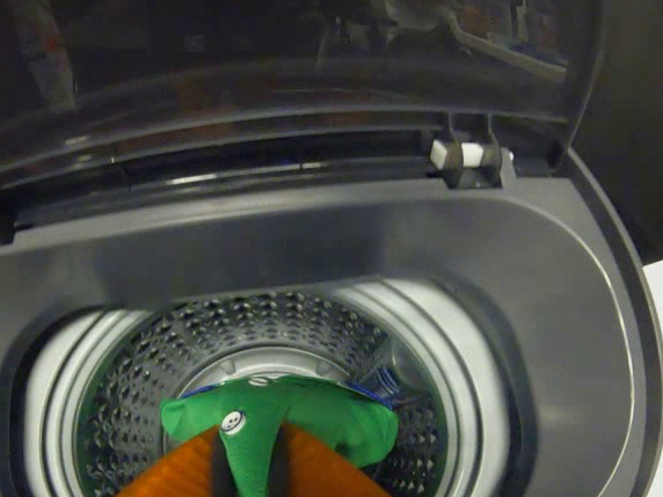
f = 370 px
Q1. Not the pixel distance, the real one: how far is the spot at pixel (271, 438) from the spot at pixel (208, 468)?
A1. approx. 1.1 inches

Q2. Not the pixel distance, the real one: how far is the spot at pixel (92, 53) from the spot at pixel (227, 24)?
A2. approx. 2.6 inches

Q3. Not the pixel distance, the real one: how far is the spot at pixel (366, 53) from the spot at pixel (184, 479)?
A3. approx. 8.5 inches

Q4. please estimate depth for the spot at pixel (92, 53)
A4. approx. 5.0 inches

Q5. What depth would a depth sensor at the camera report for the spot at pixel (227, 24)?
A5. approx. 5.4 inches

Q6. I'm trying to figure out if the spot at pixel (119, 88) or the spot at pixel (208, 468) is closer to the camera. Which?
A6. the spot at pixel (208, 468)

